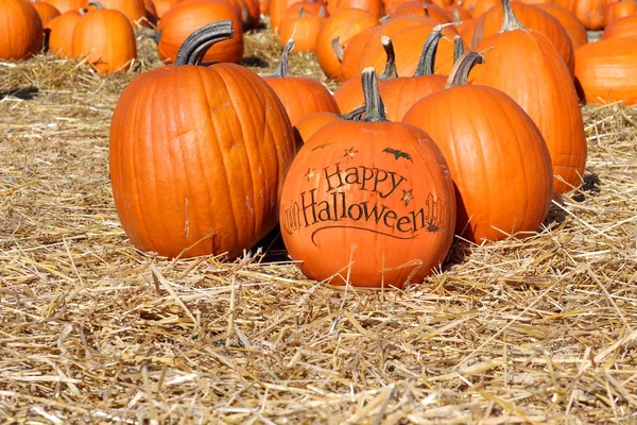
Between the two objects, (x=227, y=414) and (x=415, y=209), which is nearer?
(x=227, y=414)

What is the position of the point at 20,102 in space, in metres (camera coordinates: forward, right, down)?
(7.01, -2.60, -0.96)

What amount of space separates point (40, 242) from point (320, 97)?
1560 mm

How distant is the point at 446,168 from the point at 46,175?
2.77 m

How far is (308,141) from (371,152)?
0.31 metres

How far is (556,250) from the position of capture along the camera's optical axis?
338 cm

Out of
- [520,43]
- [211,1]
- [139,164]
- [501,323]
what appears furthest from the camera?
[211,1]

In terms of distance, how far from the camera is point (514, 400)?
220cm

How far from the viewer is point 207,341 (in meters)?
2.55

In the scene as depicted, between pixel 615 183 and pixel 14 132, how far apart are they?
167 inches

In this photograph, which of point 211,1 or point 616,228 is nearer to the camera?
point 616,228

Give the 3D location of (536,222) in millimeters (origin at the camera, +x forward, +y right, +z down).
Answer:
(3539, 960, 44)

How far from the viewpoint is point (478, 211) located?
342 cm

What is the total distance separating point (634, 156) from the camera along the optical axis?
5.18m

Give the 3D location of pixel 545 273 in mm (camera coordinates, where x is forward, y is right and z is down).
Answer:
(3162, 891, 240)

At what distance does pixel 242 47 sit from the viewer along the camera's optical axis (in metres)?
9.12

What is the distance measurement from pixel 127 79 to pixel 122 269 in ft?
17.2

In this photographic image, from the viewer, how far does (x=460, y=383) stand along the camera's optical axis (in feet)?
7.53

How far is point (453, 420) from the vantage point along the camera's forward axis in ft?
6.81

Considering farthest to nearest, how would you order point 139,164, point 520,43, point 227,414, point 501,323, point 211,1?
point 211,1 → point 520,43 → point 139,164 → point 501,323 → point 227,414

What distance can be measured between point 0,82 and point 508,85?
5.48m

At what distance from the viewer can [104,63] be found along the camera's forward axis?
8.38 metres

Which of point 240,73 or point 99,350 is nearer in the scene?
point 99,350
